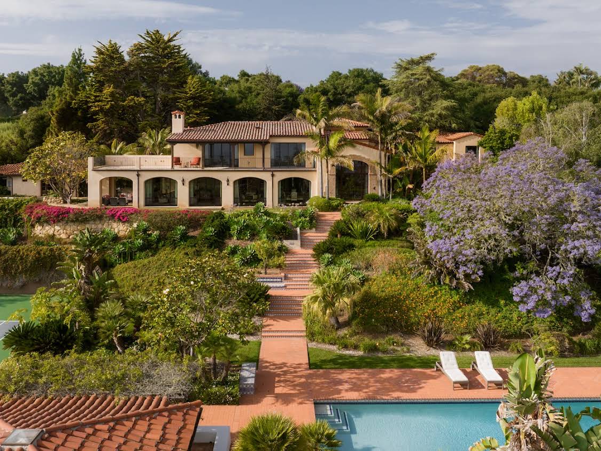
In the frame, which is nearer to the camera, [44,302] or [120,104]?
[44,302]

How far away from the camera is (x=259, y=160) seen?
3611 centimetres

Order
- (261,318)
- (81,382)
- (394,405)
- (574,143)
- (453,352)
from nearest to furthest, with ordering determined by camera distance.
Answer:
1. (81,382)
2. (394,405)
3. (453,352)
4. (261,318)
5. (574,143)

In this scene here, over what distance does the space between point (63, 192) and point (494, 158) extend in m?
26.7

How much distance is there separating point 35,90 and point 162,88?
76.1ft

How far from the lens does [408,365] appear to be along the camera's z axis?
1687 cm

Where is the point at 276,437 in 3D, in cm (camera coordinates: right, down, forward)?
(-45, 398, 1030)

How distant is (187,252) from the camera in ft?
85.6

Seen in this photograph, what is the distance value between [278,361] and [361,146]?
21.6 m

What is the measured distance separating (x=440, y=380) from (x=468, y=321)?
4517 mm

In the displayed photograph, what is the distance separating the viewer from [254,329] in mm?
14872

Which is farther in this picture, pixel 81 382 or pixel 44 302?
pixel 44 302

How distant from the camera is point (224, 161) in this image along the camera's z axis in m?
36.5

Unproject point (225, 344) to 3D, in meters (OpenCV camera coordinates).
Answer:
(-2.01, 3.19, 14.67)

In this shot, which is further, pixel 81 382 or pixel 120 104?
pixel 120 104

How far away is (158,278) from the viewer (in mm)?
15882

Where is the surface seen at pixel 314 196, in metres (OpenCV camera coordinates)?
(0.89, -1.87, 34.89)

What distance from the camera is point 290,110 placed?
184ft

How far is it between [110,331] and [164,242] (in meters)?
11.3

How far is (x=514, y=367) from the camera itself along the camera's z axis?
8501 mm

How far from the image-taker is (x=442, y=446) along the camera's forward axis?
12.2m

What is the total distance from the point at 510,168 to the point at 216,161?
20.6m

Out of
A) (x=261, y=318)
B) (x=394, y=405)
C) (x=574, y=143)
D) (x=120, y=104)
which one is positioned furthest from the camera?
(x=120, y=104)
